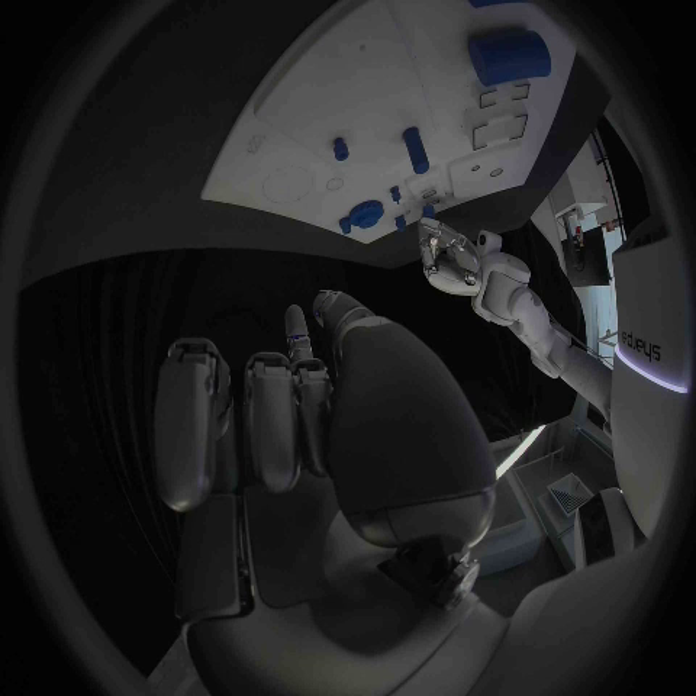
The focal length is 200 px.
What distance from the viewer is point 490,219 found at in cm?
42.2

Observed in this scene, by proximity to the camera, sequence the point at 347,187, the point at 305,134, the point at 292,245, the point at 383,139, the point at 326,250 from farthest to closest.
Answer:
the point at 326,250 → the point at 292,245 → the point at 347,187 → the point at 383,139 → the point at 305,134

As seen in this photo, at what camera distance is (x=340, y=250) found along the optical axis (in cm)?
49.2

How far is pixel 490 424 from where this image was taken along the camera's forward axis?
98.6 cm

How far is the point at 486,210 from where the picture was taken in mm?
364

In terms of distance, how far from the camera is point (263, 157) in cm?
14.7

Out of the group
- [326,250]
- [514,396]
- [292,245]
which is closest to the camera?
[292,245]

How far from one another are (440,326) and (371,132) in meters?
1.01

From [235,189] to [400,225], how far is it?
30.5 cm

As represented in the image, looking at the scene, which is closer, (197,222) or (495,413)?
(197,222)

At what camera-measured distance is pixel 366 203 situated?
28.0 centimetres

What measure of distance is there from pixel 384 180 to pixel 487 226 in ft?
1.59

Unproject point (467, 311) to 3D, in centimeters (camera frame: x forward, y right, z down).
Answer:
(97.6, 71.3, -16.5)

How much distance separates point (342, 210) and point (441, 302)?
90.2 cm

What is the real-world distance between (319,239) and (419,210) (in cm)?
21.5

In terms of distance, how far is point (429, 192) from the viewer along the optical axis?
0.867 feet

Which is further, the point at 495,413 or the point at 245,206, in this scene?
the point at 495,413

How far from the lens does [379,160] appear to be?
0.17m

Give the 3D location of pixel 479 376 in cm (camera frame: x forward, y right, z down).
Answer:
(97.3, 79.6, 13.8)

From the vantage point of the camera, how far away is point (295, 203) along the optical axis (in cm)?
23.9

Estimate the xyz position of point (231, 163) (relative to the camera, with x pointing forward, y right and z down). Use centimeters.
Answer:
(13.7, -10.9, -14.3)

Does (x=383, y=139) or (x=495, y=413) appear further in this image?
(x=495, y=413)

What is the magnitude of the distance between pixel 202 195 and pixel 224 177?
36 millimetres
